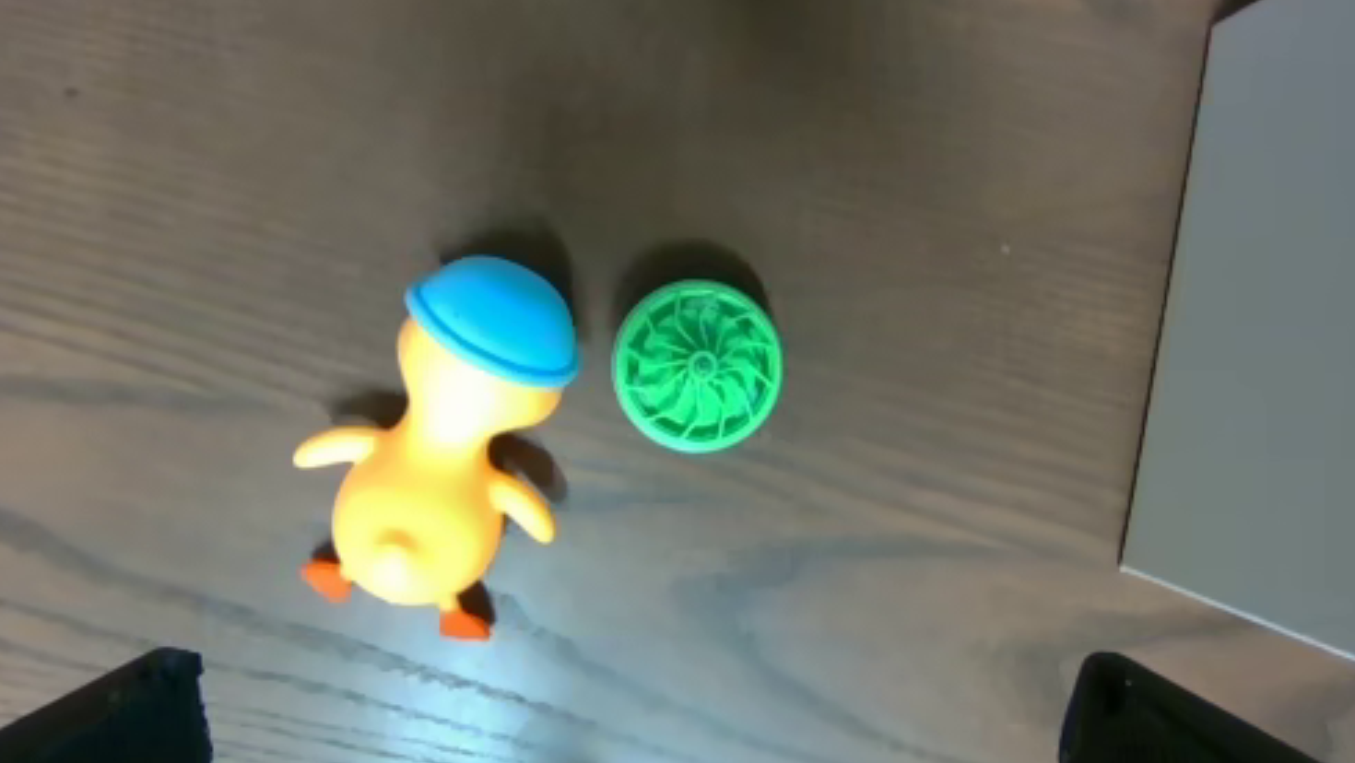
To reach the small orange-yellow duck at [430, 501], the round green ribbed disc at [701, 349] would have to move horizontally in the image, toward the left.
Toward the round green ribbed disc at [701, 349], the small orange-yellow duck at [430, 501] must move in the image in this vertical direction: up.
